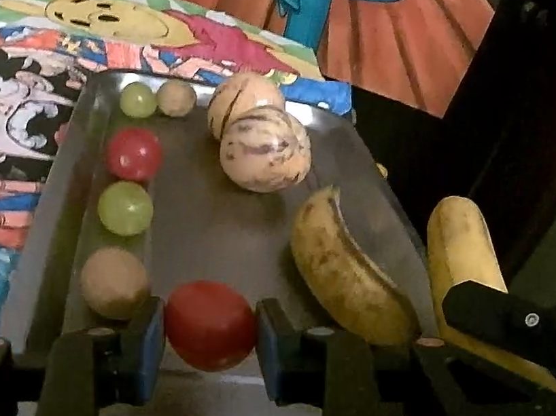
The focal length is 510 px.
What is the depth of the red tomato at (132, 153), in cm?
27.3
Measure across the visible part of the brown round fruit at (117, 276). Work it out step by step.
Physical size ≈ 2.9 cm
Edges: (92, 313), (134, 253)
Size in the image = sqrt((134 - 92)^2 + (313 - 253)^2) = 73 px
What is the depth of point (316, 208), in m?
0.25
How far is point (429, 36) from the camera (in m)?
0.83
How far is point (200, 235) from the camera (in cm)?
25.5
